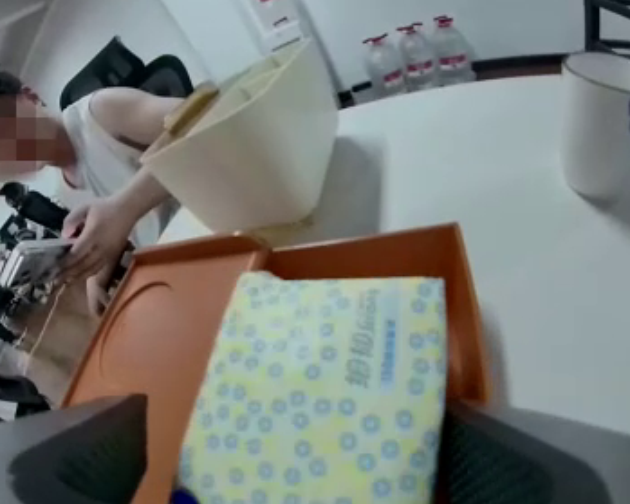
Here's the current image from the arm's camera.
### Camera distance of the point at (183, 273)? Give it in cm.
18.5cm.

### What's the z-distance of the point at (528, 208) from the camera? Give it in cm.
18.4cm.

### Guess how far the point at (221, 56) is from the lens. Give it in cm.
204.4cm.

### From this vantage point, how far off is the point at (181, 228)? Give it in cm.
38.6cm.

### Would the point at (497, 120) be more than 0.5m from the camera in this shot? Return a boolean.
False

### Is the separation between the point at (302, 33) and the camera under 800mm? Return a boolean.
False

